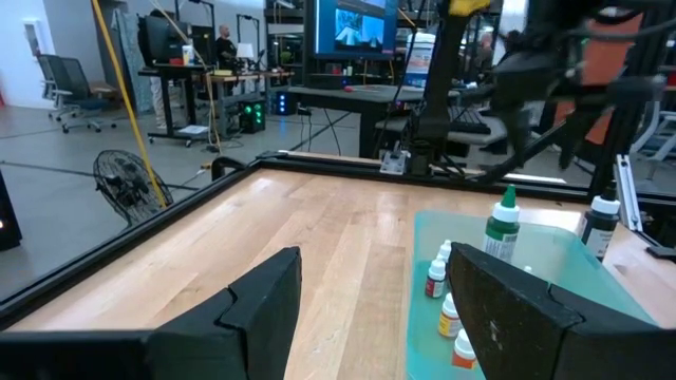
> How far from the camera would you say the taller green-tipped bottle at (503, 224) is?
Looks like 37.6 cm.
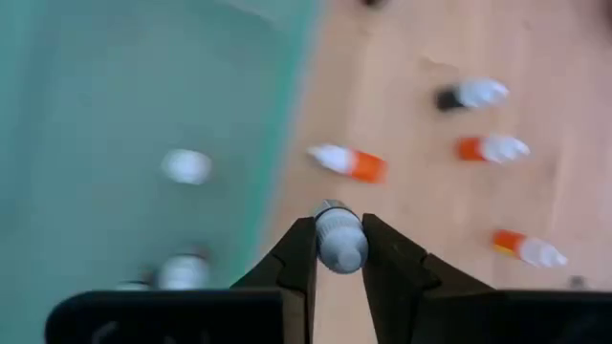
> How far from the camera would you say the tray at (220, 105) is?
Looks like 19.5 cm.
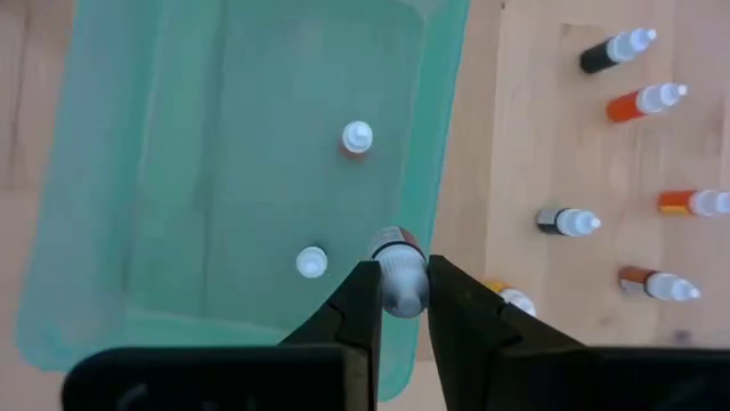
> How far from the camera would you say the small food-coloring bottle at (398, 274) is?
Looks like 9.6 cm.
